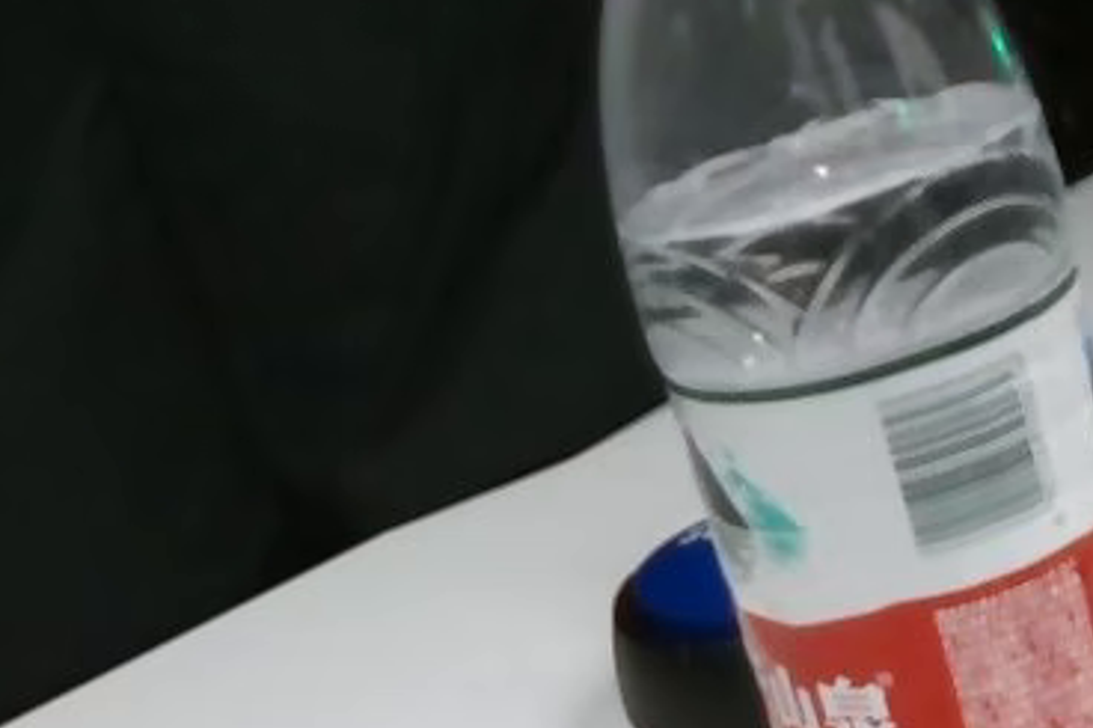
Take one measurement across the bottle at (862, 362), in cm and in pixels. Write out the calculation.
Real size ≈ 5.8 cm
Edges: (676, 400), (1078, 319)
Apparent size = √((1078 - 676)² + (400 - 319)²) = 410 px
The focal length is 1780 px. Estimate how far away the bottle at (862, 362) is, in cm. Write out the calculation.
Distance from the camera = focal length · real size / apparent size = 1780 · 5.8 / 410 = 25.2 cm
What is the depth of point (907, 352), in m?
0.25
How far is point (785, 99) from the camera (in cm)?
24.9
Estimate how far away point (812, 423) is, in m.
0.26
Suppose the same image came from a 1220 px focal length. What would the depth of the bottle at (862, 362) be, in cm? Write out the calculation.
Distance from the camera = focal length · real size / apparent size = 1220 · 5.8 / 410 = 17.3 cm
